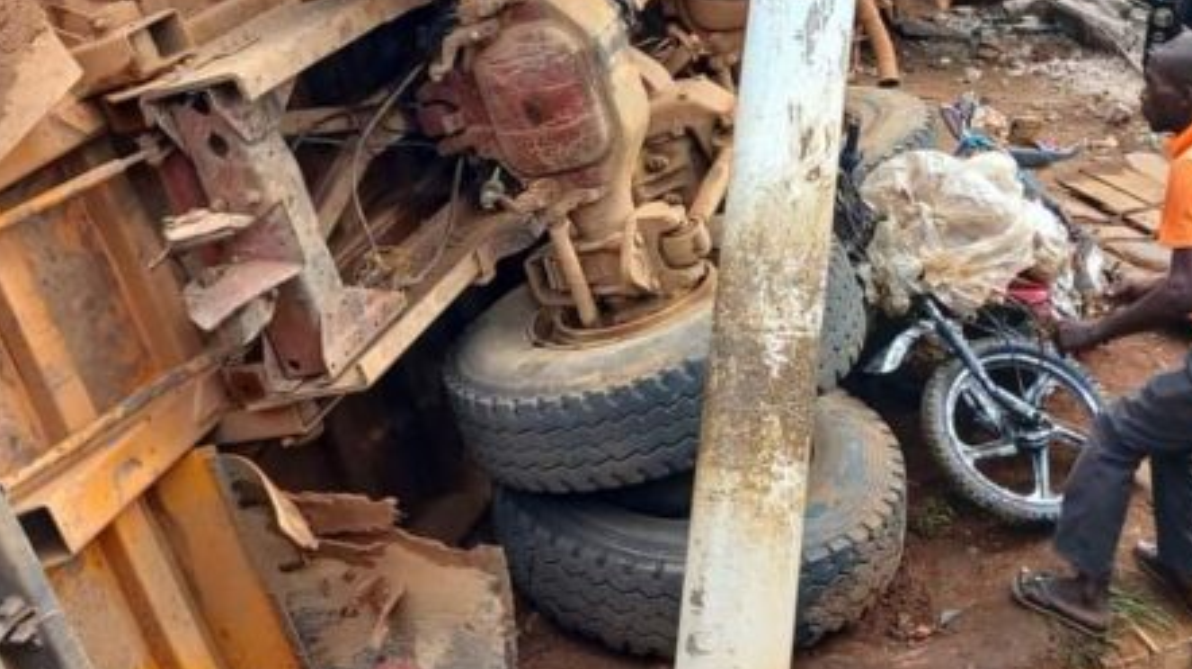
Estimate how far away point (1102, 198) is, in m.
5.664
